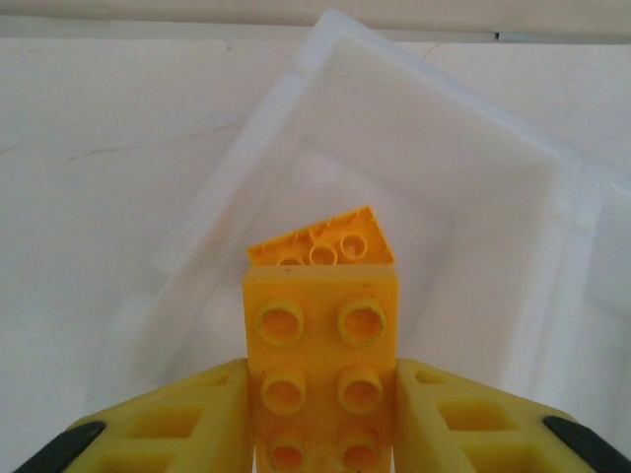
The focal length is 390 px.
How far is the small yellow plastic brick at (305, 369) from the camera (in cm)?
8.3
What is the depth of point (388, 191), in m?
0.216
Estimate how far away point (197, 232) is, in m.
0.116
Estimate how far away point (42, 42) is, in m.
0.201
